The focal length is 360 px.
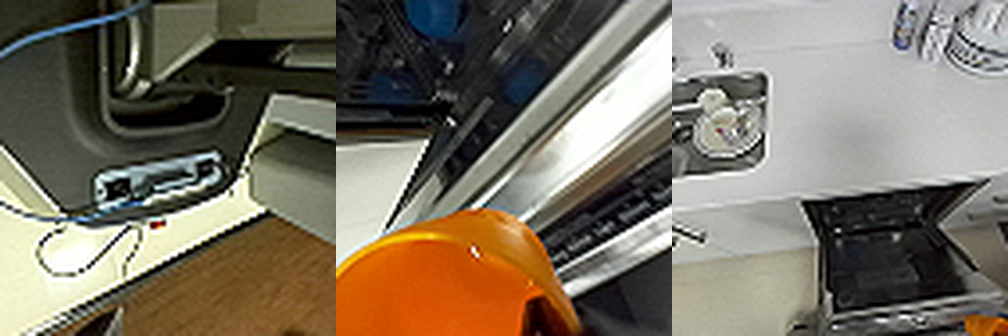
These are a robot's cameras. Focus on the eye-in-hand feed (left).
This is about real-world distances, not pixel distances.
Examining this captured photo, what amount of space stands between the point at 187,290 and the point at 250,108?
0.726 meters

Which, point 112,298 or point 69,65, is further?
point 112,298

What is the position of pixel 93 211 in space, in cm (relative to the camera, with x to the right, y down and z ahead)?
(-9.8, 5.7, 47.0)

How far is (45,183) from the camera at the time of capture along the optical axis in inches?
16.85

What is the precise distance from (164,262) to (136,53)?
0.794 m

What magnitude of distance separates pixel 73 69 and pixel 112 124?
0.076 m

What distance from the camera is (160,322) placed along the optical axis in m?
1.117

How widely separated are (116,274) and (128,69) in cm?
70.5

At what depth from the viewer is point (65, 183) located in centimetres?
44.3

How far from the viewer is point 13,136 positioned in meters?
0.399

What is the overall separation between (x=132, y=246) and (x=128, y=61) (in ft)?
2.202

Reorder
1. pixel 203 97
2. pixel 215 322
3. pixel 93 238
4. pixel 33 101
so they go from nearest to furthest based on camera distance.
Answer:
pixel 33 101 → pixel 203 97 → pixel 93 238 → pixel 215 322

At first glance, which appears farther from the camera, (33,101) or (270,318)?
(270,318)

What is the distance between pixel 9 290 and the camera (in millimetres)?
812

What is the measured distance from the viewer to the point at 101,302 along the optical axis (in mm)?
957

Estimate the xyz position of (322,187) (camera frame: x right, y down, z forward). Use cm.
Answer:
(40.7, 5.2, 93.7)

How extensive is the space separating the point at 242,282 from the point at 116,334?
127.2cm

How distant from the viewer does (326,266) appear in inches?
64.76

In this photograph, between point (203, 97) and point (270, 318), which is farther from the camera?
point (270, 318)

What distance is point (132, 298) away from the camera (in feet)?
3.366

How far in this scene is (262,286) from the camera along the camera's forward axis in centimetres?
138.8

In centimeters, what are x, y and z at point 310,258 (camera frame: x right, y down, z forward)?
(61.8, 39.6, 153.9)

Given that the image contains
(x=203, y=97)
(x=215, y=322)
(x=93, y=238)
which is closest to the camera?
(x=203, y=97)
